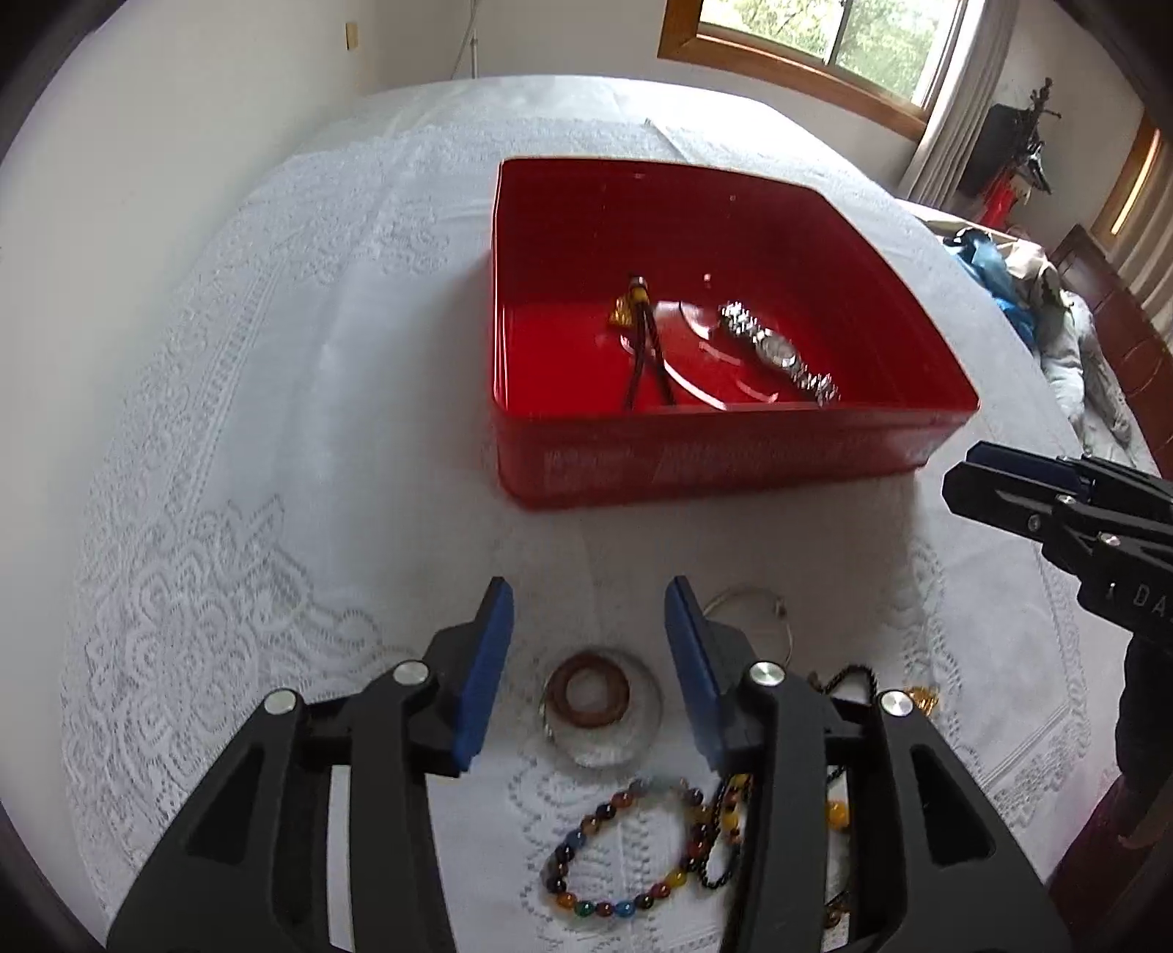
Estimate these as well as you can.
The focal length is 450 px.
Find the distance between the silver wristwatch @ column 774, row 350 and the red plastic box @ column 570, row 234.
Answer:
approx 16.2 centimeters
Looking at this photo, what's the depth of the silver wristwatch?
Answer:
24.8 centimeters from the camera.
